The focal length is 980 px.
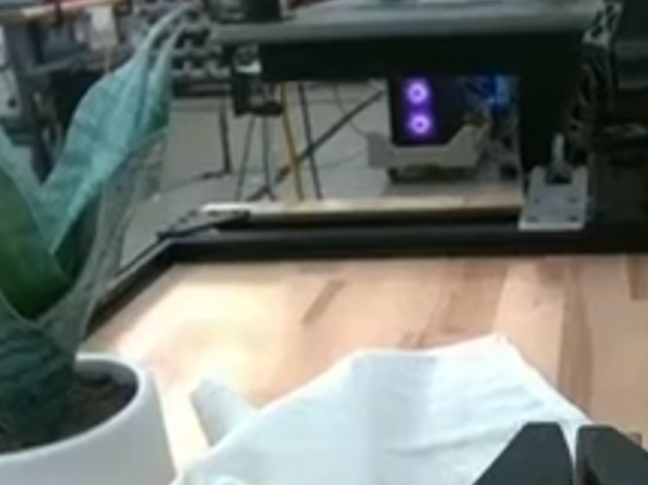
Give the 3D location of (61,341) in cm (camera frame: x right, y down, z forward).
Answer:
(-9.8, 3.9, 39.2)

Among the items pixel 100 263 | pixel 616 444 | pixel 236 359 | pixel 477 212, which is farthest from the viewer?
pixel 477 212

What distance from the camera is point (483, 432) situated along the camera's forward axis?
0.48m

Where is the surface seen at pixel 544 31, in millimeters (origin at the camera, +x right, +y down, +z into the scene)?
(224, -213, 977)

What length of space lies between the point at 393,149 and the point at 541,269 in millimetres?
2832

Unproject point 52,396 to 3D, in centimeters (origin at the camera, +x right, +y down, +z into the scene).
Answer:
(-10.5, 6.1, 40.4)

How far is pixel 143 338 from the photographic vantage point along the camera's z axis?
668 millimetres

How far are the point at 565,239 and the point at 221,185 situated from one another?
9.331 ft

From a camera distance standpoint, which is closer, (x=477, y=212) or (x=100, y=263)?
(x=100, y=263)

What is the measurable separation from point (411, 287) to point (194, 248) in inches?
8.01

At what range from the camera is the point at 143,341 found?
66.2 cm

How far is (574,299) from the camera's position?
63.8cm

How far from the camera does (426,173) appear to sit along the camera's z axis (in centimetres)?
351.2

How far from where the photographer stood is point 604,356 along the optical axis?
0.55 m

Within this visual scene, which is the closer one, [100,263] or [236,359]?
[100,263]

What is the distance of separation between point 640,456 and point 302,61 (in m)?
1.05

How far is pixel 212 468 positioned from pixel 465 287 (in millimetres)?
339

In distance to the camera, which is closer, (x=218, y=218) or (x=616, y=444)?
(x=616, y=444)

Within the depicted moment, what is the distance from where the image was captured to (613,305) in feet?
2.05

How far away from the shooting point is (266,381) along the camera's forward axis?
0.58m

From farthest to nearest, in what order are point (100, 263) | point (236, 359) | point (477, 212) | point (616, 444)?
point (477, 212) > point (236, 359) > point (100, 263) > point (616, 444)

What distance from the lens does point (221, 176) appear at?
3.56 metres

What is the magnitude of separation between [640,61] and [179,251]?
0.39 metres
